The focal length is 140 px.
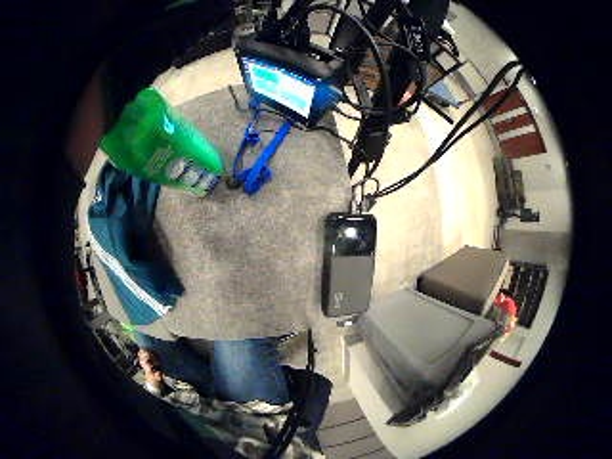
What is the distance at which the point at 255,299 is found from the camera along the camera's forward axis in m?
0.185

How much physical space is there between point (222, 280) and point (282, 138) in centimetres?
22.1

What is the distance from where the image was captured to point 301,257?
0.196 metres

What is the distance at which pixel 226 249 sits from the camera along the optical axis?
0.180 m

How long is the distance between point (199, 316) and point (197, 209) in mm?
173

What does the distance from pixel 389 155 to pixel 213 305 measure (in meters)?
1.235

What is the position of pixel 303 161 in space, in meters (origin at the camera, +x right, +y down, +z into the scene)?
(-0.010, -0.085, 0.198)

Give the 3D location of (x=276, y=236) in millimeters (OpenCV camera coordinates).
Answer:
(-46, 21, 192)

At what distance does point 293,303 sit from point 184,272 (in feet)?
0.572

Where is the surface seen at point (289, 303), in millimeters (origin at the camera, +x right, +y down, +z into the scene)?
(-30, 120, 192)

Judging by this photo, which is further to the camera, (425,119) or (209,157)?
(425,119)

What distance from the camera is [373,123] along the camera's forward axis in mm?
137

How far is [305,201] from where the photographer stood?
0.198 m

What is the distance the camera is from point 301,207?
197mm

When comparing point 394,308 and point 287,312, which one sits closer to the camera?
point 287,312

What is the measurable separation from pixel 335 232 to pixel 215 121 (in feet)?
0.834

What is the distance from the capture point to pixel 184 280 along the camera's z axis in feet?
0.544

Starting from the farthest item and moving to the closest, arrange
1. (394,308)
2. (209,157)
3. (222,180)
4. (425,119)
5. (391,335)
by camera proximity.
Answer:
(425,119)
(394,308)
(391,335)
(222,180)
(209,157)

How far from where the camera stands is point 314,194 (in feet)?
0.657

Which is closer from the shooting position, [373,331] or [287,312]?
[287,312]

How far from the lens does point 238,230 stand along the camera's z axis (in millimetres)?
184

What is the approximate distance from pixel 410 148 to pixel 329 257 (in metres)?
1.297

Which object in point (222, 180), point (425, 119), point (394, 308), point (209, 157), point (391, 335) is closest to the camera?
point (209, 157)
